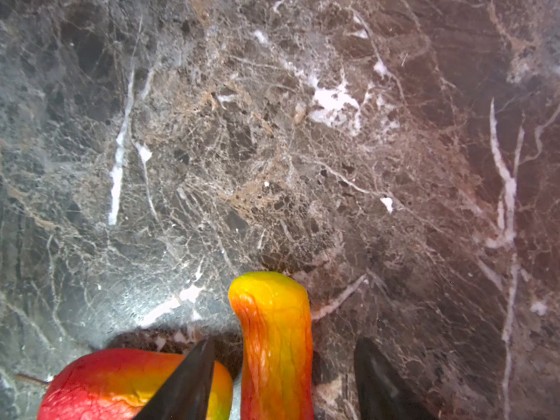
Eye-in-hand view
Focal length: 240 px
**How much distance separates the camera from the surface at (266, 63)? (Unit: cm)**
13.9 cm.

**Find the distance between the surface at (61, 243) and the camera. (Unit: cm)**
13.1 cm.

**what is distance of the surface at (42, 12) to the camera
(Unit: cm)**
14.1 cm.

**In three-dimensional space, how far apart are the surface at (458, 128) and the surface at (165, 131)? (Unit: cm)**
16.9 cm.

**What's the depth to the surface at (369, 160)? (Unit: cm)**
13.5 cm.

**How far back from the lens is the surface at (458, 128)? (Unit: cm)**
13.6 cm.

